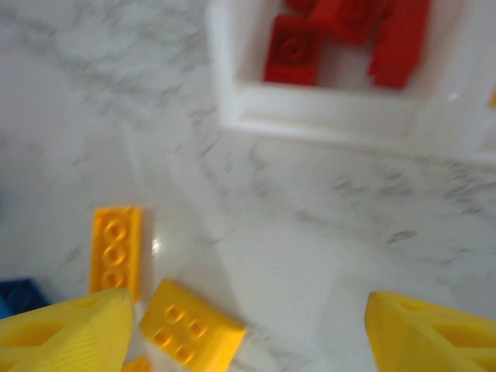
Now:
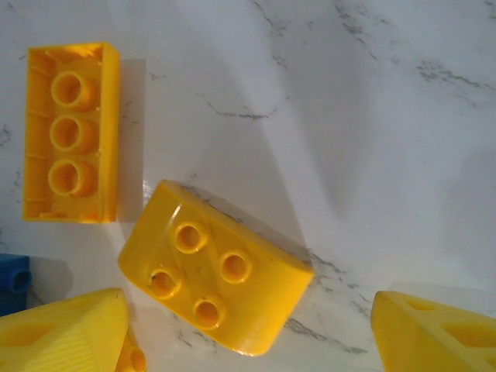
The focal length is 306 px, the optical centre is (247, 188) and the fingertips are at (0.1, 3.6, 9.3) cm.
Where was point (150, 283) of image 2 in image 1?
[155, 338]
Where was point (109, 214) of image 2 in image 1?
[134, 297]
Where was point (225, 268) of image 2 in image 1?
[192, 330]
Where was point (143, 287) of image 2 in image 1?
[152, 341]
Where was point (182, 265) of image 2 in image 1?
[171, 328]
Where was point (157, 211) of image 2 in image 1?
[159, 297]
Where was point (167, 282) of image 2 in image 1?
[163, 338]
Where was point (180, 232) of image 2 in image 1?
[170, 310]
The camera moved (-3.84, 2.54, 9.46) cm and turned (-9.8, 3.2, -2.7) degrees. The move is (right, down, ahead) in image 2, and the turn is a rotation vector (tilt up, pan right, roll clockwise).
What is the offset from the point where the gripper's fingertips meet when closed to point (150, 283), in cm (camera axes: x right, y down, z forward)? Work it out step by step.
Match in image 1: (155, 338)
Lens distortion: small, but there's too little parallax to triangulate reliably
Depth by eye ~ 9.2 cm
Right of the camera = (x - centre x) * depth / focal length = (150 - 247) * 9.2 / 306 = -2.9 cm
Down from the camera = (y - centre y) * depth / focal length = (283 - 188) * 9.2 / 306 = 2.9 cm
Offset = (right, down, depth) - fingertips = (-2.9, 2.9, 9.2) - (0.1, 3.6, 9.3) = (-3.0, -0.7, -0.1) cm
Between the fingers? maybe
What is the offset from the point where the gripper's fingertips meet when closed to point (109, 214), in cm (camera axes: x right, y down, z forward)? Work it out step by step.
Match in image 1: (134, 297)
Lens distortion: small, but there's too little parallax to triangulate reliably
Depth by eye ~ 10.7 cm
Right of the camera = (x - centre x) * depth / focal length = (109 - 247) * 10.7 / 306 = -4.8 cm
Down from the camera = (y - centre y) * depth / focal length = (214 - 188) * 10.7 / 306 = 0.9 cm
Offset = (right, down, depth) - fingertips = (-4.8, 0.9, 10.7) - (0.1, 3.6, 9.3) = (-4.9, -2.7, 1.4) cm
Between the fingers? no
